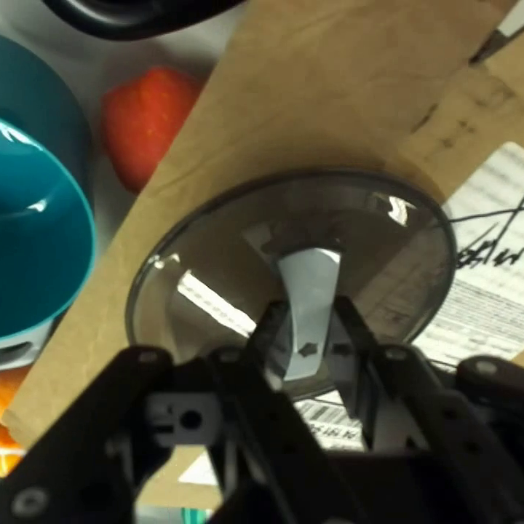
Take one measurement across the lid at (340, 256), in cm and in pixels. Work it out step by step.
True size ≈ 10.1 cm
Edge pixels: (136, 275), (455, 246)
Size in pixels = √((455 − 136)² + (275 − 246)²) = 320 px
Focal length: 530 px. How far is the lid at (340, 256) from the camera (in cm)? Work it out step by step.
Distance from the camera = focal length × true size ÷ size in pixels = 530 × 10.1 ÷ 320 = 16.7 cm
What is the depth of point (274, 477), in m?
0.08
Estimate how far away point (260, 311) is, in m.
0.18
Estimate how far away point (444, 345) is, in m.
0.22
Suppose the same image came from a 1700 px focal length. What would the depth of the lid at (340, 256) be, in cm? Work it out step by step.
Distance from the camera = focal length × true size ÷ size in pixels = 1700 × 10.1 ÷ 320 = 53.7 cm
